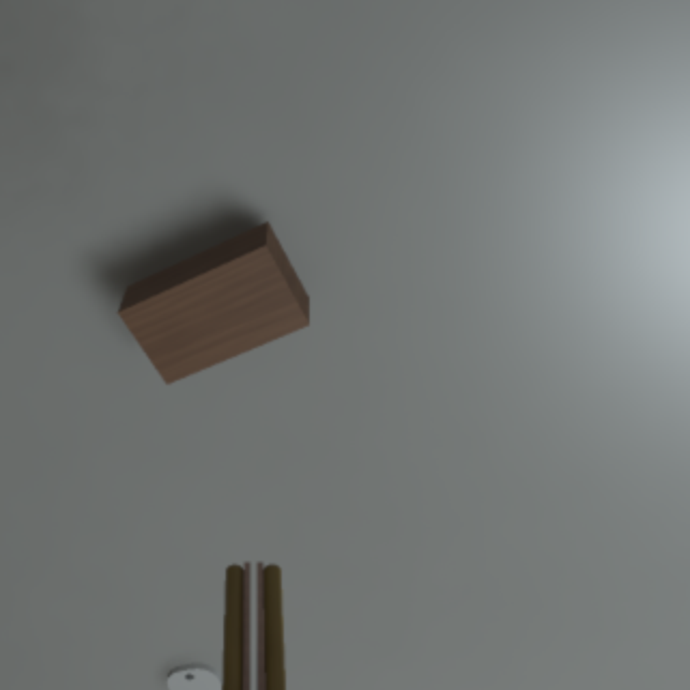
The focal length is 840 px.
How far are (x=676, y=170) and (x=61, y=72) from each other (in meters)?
0.167

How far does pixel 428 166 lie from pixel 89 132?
93 mm

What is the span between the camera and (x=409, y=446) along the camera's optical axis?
28.8 cm

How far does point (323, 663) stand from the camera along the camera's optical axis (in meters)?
0.346

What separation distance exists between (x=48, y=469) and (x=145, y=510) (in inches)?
1.48

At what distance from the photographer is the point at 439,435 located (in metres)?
0.286

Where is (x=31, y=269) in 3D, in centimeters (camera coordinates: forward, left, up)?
(24.7, 9.4, 2.3)

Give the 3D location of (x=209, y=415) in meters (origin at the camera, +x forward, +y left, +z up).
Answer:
(0.278, 0.045, -0.024)

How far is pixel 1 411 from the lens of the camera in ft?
0.899

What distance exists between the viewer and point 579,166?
0.239 metres

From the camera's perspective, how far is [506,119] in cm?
23.1

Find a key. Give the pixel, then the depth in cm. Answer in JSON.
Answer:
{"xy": [198, 688], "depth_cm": 34.9}

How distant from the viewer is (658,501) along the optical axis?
304 mm

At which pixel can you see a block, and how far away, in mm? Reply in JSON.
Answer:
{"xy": [216, 304], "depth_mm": 238}

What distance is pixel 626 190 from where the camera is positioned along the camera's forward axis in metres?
0.243
